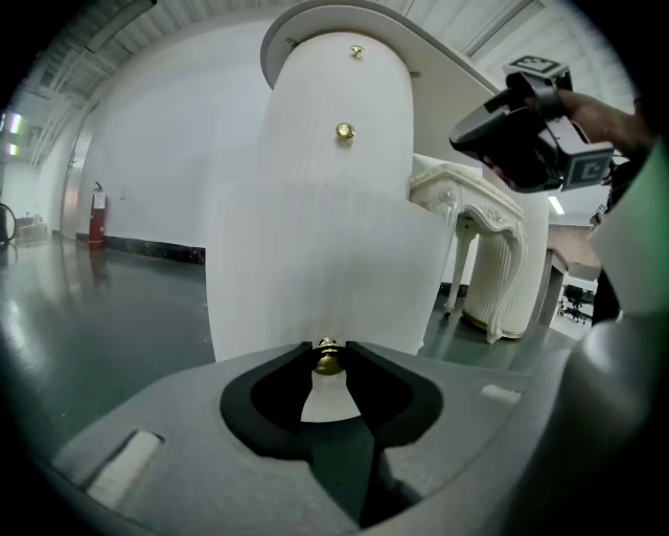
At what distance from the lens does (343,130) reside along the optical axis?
0.179 meters

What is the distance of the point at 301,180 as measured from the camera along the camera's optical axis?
201 mm

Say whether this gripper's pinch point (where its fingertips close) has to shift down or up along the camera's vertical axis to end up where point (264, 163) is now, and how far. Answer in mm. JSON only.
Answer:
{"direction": "up", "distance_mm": 217}

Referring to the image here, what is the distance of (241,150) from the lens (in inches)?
24.11

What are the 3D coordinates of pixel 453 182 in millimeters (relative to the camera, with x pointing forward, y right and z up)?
(248, 239, 167)

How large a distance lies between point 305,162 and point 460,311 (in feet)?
2.709

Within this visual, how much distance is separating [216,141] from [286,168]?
2.769ft

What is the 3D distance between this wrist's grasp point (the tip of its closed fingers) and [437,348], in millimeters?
397

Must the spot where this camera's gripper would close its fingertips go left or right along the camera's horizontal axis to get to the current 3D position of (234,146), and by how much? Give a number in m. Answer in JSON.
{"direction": "left", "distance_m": 0.505}

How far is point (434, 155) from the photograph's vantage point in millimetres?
695

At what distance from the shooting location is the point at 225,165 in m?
0.617

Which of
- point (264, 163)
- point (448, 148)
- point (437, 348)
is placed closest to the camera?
point (264, 163)

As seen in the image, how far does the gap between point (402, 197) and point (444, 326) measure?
0.472 m

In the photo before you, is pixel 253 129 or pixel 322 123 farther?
pixel 253 129

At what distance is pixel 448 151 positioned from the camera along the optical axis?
27.30 inches

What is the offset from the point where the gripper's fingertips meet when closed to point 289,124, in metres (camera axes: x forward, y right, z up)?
(0.081, -0.077, 0.275)

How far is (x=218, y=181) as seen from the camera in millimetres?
627

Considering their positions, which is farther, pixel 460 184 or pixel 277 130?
pixel 460 184

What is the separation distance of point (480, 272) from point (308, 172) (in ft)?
2.208

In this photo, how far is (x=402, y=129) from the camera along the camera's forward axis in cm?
22.3

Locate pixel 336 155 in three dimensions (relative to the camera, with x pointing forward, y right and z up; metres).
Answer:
(0.196, 0.004, 0.157)

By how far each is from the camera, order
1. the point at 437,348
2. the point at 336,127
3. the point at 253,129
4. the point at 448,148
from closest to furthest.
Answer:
1. the point at 336,127
2. the point at 437,348
3. the point at 253,129
4. the point at 448,148

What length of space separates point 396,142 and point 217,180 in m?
0.823

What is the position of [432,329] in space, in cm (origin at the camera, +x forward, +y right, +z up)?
(44.8, 32.5, -20.8)

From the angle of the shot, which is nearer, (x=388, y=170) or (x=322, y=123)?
(x=322, y=123)

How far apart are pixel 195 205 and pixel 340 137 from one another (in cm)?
85.6

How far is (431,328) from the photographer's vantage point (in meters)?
0.454
